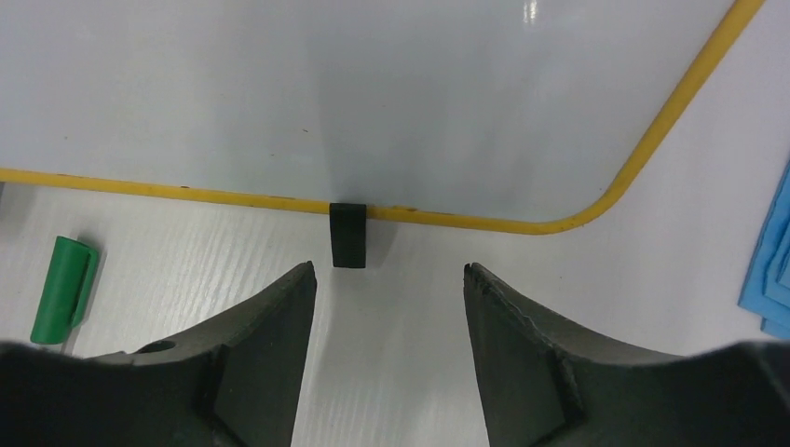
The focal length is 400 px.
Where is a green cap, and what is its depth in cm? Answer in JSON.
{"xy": [74, 258], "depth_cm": 16.1}
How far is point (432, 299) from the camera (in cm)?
17.5
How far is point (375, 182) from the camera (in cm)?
13.9
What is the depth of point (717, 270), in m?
0.184
